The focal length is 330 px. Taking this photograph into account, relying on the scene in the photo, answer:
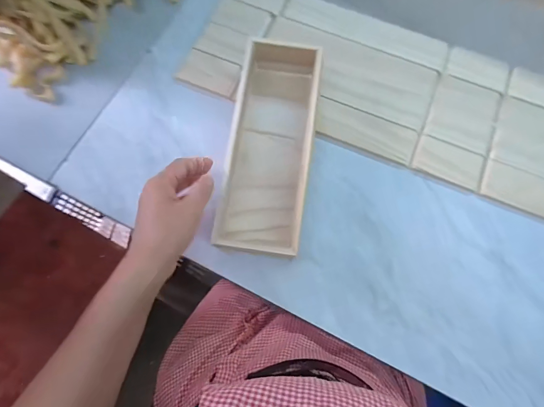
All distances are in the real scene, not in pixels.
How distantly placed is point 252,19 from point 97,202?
376 millimetres

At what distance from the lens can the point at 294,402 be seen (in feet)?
0.66

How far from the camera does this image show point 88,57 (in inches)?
19.67

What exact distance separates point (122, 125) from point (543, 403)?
0.65 m

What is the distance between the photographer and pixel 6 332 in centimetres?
61.1

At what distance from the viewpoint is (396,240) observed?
442 mm

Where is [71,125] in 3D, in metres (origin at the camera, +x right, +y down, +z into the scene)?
(-0.290, -0.113, 0.473)

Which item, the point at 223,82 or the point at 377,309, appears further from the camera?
the point at 223,82

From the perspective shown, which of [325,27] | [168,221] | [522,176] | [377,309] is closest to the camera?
[168,221]

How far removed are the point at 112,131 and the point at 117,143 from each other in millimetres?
21

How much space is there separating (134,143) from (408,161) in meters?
0.40

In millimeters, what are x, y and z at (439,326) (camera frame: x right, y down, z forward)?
(210, 154, 409)

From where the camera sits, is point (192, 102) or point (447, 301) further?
point (192, 102)

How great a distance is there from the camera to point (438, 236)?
447mm

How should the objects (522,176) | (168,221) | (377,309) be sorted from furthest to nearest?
(522,176), (377,309), (168,221)

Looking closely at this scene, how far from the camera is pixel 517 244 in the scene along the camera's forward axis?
44.1cm

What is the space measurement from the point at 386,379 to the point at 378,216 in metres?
0.21

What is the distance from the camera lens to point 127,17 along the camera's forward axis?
1.723 feet

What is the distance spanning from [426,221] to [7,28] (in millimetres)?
651

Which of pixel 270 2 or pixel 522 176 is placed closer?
pixel 522 176

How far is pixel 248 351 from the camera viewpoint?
0.40m

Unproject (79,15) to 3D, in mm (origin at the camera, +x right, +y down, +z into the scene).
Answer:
(-302, -295, 513)

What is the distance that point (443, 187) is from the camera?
1.517 ft
